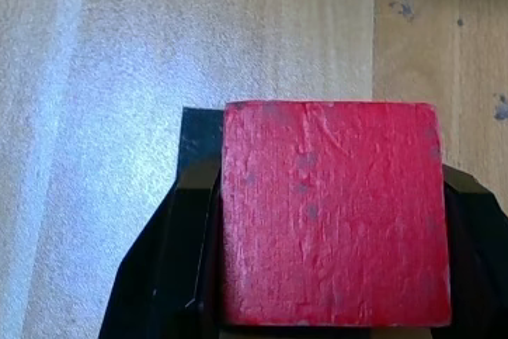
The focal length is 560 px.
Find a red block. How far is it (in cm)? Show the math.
Position in the image: (334, 211)
Endpoints: (335, 101), (335, 327)
Span in pixels = 327 - 101 = 226 px
Real span ≈ 4.1 cm
Depth = focal length × real span / span in pixels = 560 × 4.1 / 226 = 10.2 cm
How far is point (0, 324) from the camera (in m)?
0.132
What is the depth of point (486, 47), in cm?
15.3
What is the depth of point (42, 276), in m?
0.135
